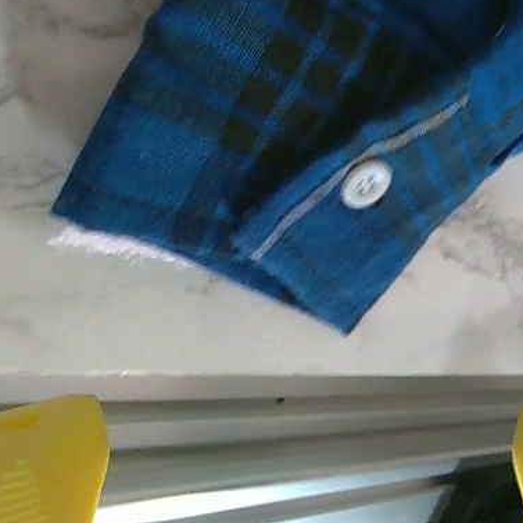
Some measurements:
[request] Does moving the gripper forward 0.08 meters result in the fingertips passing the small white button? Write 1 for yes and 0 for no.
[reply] 1
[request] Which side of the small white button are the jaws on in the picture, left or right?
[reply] left
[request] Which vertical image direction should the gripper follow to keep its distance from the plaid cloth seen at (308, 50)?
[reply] down
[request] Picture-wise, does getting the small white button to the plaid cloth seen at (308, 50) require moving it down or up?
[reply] up
